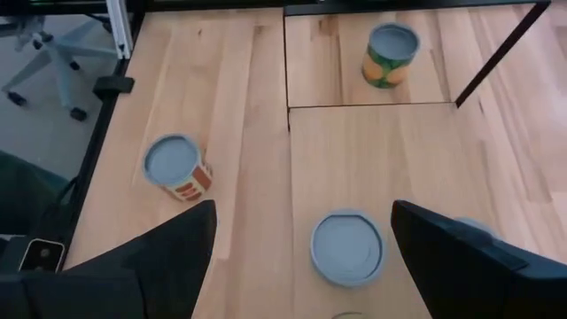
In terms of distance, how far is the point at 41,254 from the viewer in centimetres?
30.2

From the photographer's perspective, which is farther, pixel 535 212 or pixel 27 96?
pixel 27 96

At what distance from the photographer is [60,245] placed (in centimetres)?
32.4

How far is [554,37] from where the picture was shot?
432 millimetres

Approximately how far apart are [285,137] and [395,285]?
0.213 m

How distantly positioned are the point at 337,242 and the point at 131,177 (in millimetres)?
275

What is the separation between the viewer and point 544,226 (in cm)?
31.9

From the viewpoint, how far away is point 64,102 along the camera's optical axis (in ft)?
4.584

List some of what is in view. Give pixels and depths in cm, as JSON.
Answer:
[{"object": "grey-topped can", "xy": [347, 246], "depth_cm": 25.5}, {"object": "bare desk", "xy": [239, 133], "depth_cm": 39.1}, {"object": "red-labelled loose can", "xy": [174, 167], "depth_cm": 31.4}]

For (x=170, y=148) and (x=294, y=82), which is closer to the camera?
(x=170, y=148)

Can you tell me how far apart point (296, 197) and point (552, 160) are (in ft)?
1.059

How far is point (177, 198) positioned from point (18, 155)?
4.974 ft

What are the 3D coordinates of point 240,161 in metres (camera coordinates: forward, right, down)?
(0.372, -0.052, 0.000)

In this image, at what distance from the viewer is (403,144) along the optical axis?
0.320 metres

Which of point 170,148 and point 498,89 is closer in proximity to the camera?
point 170,148

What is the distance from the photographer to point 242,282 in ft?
1.022

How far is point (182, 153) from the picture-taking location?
0.320 m

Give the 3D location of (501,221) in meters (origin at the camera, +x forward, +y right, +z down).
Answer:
(0.323, 0.251, 0.067)
